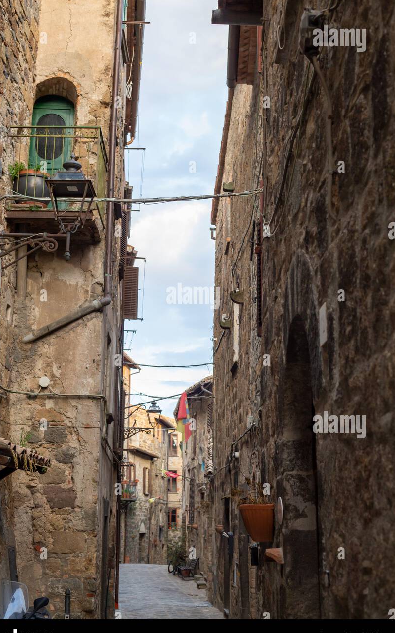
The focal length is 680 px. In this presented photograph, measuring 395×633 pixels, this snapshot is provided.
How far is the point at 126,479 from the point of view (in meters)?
37.7

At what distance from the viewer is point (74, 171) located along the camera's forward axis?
6830 millimetres

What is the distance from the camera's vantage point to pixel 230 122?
1499 cm

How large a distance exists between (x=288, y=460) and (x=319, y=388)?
54.0 inches

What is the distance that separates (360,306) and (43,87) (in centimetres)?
822

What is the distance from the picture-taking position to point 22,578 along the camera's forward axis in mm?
7718

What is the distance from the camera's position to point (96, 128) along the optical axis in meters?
8.52

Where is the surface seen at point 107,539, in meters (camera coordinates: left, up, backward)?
(1.35, -3.36, -10.27)

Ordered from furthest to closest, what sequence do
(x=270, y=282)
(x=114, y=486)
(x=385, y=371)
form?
(x=114, y=486), (x=270, y=282), (x=385, y=371)

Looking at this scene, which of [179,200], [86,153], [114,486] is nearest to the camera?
[179,200]

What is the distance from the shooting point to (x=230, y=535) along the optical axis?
38.4 ft

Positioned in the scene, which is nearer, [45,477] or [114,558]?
[45,477]

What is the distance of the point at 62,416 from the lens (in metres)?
8.37

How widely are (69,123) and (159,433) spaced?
3805 cm

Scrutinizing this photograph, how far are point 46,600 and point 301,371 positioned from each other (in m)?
2.28

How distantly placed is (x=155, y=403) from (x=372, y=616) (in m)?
15.9

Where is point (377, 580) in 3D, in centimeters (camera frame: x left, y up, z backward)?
(-63, -92, -239)

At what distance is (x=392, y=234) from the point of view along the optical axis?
2265 millimetres

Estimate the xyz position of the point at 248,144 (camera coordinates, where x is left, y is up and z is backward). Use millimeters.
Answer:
(-815, 2732, -10868)

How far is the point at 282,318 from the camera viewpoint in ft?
15.8
